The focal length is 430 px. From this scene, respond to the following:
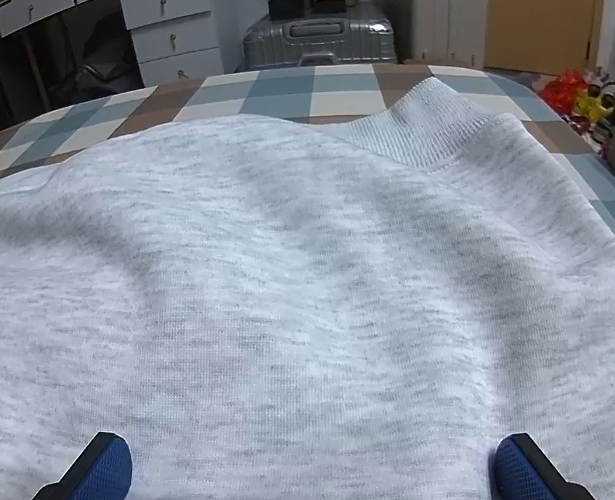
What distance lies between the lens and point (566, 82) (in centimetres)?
145.1

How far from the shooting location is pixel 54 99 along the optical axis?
165.0 centimetres

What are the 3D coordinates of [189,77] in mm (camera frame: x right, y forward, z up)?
(-453, 1548, 679)

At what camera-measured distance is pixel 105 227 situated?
141 mm

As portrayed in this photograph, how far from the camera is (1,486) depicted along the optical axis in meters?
0.085

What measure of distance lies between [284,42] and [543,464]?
1.351 meters

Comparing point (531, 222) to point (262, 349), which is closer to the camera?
point (262, 349)

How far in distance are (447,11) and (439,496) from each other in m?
1.588

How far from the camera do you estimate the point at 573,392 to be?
0.104 metres

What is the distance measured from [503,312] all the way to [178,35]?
1637 millimetres

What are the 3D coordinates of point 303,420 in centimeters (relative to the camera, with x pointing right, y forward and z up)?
(-0.1, 10.4, -4.3)

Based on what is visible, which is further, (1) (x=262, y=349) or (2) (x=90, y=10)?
(2) (x=90, y=10)

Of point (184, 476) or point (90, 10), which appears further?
point (90, 10)

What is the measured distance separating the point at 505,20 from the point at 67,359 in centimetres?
216.5

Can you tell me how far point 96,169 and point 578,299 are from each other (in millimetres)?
184

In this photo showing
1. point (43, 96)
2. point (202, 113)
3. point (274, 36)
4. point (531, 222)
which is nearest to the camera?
point (531, 222)

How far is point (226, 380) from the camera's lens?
11.0 centimetres

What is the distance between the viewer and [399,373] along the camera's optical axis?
0.113 m

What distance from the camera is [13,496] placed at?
84mm

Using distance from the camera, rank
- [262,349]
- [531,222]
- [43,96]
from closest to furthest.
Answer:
[262,349], [531,222], [43,96]

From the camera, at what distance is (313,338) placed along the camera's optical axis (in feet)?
0.396

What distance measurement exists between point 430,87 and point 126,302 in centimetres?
18.5

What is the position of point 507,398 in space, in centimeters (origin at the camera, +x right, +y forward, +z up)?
(5.8, 10.9, -4.1)
